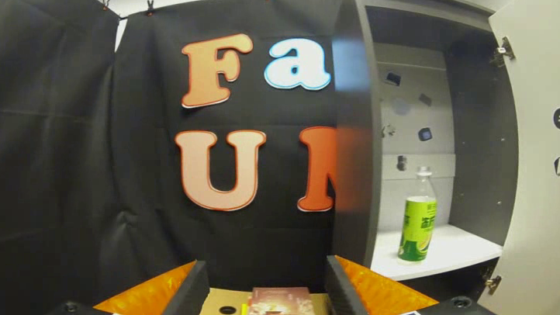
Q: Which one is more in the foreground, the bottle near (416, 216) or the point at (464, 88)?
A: The bottle near (416, 216).
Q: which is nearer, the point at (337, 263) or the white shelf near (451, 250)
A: The point at (337, 263).
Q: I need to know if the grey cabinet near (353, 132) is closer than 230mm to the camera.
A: No.
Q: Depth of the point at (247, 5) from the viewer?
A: About 860mm.
